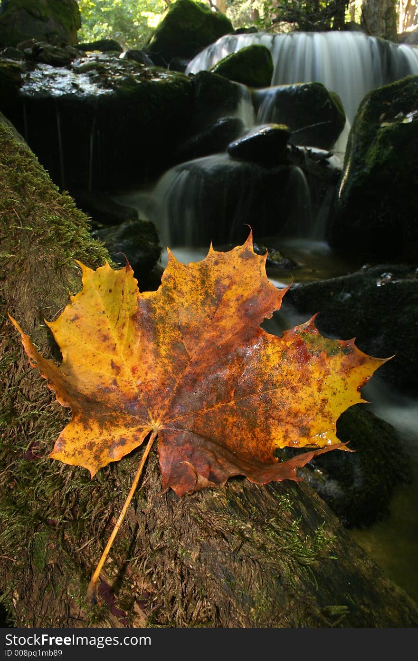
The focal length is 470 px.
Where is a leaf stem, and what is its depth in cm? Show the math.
Pixel: (118, 525)
Edge pixels: (87, 603), (155, 431)
Apparent size = √((155 - 87)² + (603 - 431)²) = 185 px
Real size ≈ 8.0 cm
Distance = focal length × real size / apparent size = 470 × 8.0 / 185 = 20.3 cm
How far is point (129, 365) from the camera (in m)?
0.21
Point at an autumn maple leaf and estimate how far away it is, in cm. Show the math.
Pixel: (196, 374)
Edge pixels: (28, 353), (358, 393)
Apparent size = √((358 - 28)² + (393 - 353)²) = 332 px
Real size ≈ 15.1 cm
Distance = focal length × real size / apparent size = 470 × 15.1 / 332 = 21.4 cm
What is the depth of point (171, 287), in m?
0.21
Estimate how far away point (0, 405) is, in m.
0.23
